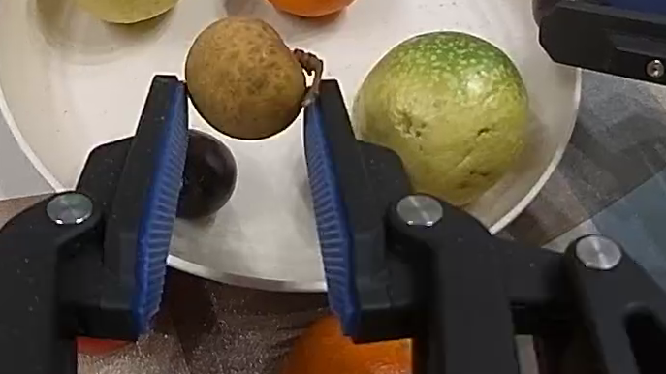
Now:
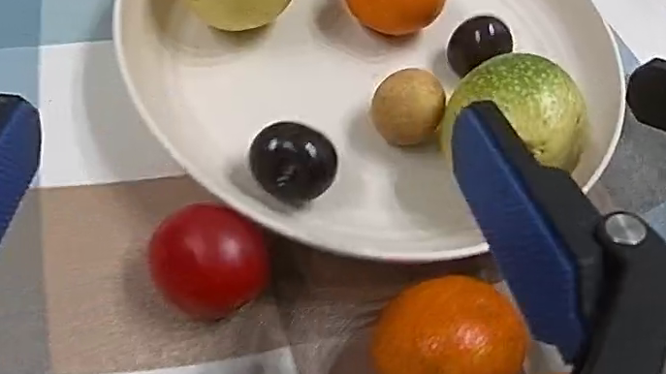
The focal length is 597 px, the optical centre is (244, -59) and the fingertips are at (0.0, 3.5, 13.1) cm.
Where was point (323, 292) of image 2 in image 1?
[231, 322]
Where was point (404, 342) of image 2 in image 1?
out of view
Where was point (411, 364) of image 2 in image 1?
out of view
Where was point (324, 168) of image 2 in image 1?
[220, 179]
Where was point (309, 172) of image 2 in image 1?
[203, 186]
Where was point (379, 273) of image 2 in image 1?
[291, 299]
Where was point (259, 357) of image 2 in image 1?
out of view
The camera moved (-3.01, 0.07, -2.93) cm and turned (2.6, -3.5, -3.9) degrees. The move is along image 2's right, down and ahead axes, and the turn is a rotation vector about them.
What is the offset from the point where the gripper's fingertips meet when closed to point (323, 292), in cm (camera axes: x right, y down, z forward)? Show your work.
In image 1: (231, 322)
Lens distortion: too large to triangulate
Depth ≈ 17.8 cm
Right of the camera ≈ 2.7 cm
Down from the camera ≈ 12.1 cm
Offset = (right, down, depth) - fingertips = (2.7, 12.1, 17.8) - (0.0, 3.5, 13.1) = (2.7, 8.6, 4.7) cm
Between the fingers? no
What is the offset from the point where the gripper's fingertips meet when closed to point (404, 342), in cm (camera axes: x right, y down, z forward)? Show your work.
In image 1: out of view, so can't triangulate
Depth ≈ 13.7 cm
Right of the camera ≈ 4.6 cm
Down from the camera ≈ 11.4 cm
Offset = (right, down, depth) - fingertips = (4.6, 11.4, 13.7) - (0.0, 3.5, 13.1) = (4.6, 7.9, 0.6) cm
Between the fingers? no
